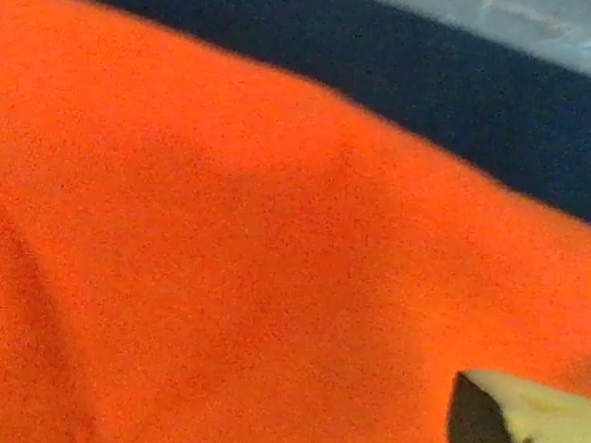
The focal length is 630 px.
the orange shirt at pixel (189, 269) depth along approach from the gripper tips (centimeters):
4.5
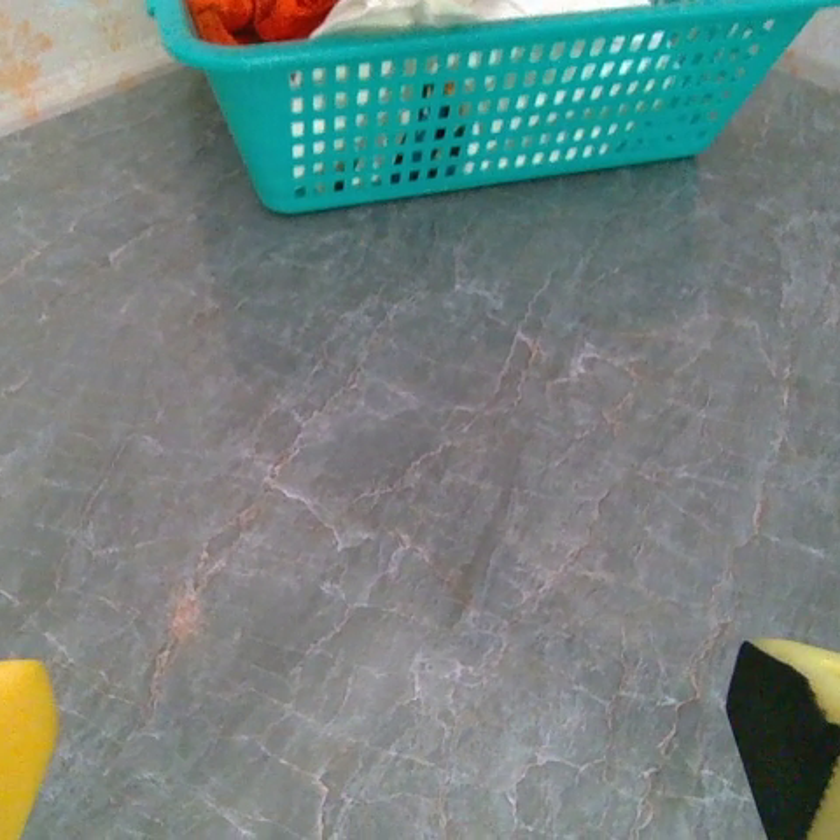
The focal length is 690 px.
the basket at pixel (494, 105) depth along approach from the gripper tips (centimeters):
31.4
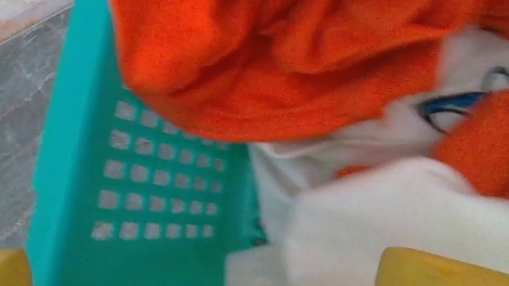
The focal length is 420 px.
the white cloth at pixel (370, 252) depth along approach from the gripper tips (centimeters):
2.5
